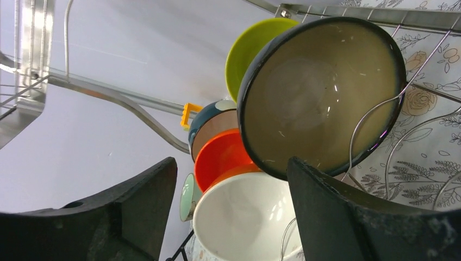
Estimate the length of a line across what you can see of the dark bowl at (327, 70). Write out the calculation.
True size ≈ 12.0 cm
Edges: (262, 169), (365, 20)
Apparent size = √((365 − 262)² + (169 − 20)²) = 181 px
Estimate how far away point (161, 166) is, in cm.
12.3
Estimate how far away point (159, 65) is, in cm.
56.9
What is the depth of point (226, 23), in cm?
39.9
